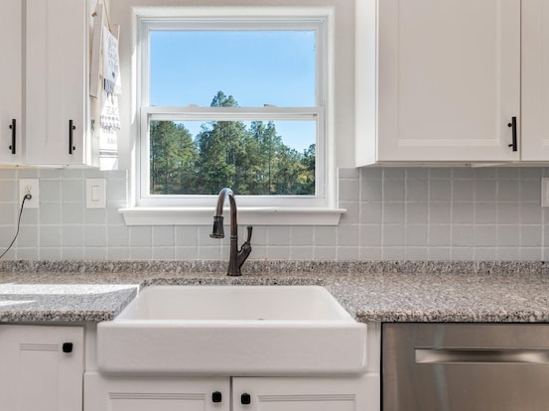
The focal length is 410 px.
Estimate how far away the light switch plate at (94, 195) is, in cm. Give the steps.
Endpoints: (96, 178), (96, 208)
True span ~ 13.1 cm
Span in pixels = 208 - 178 = 30 px
Distance = focal length * true span / span in pixels = 410 * 13.1 / 30 = 179.0 cm
